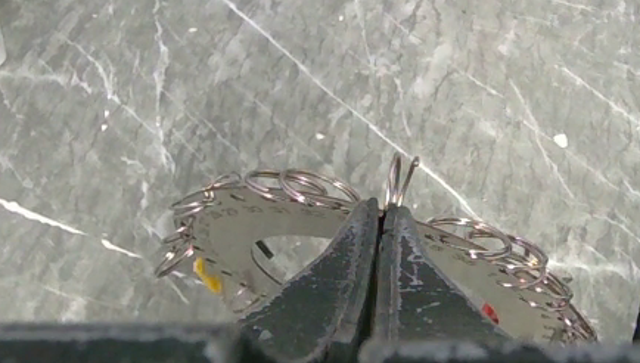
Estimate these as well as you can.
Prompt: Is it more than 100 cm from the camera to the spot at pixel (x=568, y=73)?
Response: No.

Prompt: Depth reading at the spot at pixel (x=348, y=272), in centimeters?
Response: 10.0 cm.

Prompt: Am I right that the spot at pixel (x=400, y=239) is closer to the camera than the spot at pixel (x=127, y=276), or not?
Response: Yes.

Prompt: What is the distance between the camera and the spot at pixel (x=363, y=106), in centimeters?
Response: 43.4 cm.

